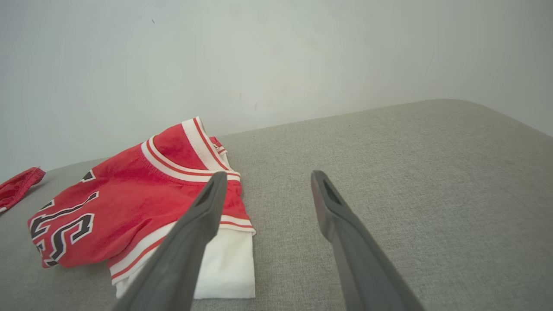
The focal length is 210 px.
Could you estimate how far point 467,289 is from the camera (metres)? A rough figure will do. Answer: approx. 0.14 m
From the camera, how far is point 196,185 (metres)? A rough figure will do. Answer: approx. 0.24 m
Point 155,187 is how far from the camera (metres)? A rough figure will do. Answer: approx. 0.22 m
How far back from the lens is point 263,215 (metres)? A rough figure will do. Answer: approx. 0.22 m
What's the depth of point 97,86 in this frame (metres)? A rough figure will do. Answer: approx. 0.55 m
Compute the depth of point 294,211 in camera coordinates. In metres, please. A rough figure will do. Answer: approx. 0.22 m
